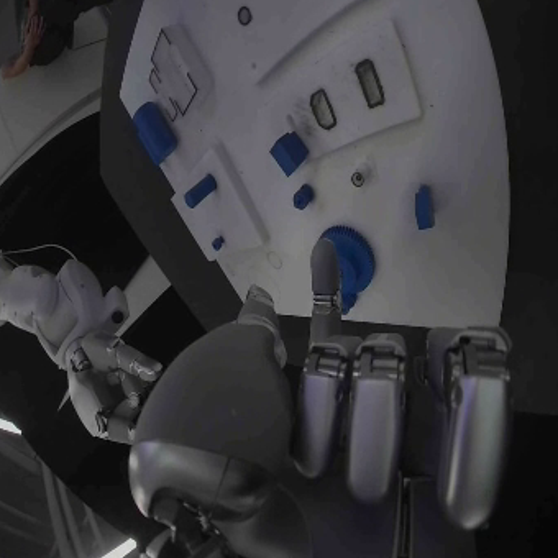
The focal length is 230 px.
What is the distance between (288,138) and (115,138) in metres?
0.384

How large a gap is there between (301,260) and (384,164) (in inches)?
5.02

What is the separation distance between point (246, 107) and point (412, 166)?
0.446 feet

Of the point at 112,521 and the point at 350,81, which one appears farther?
the point at 112,521

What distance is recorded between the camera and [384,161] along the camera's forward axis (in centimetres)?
13.8

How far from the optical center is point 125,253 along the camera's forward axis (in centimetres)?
121.2

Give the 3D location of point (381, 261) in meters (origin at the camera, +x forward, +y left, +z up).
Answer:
(0.185, -0.090, 0.014)

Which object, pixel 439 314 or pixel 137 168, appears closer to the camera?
pixel 439 314

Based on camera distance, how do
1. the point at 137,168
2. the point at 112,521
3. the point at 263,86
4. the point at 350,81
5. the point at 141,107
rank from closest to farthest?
the point at 350,81 < the point at 263,86 < the point at 141,107 < the point at 137,168 < the point at 112,521

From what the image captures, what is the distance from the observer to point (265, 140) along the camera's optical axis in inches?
6.91

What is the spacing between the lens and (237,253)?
12.21 inches

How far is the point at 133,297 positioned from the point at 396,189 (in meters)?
1.502

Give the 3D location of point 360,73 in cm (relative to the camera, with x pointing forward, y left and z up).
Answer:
(10.8, -4.6, 9.8)

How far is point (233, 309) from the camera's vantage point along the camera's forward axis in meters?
0.436

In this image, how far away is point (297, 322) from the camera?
321 mm

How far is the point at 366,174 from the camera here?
0.494ft

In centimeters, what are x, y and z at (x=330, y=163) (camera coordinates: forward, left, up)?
(16.4, -3.9, 7.3)

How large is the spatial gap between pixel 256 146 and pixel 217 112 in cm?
5.0

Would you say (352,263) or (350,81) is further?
(352,263)

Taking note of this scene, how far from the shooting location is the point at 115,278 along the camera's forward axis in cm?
117.4

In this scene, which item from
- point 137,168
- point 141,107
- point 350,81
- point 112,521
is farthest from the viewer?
point 112,521

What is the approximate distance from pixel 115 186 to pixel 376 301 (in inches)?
23.02

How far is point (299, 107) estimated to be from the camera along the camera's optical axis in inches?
5.63
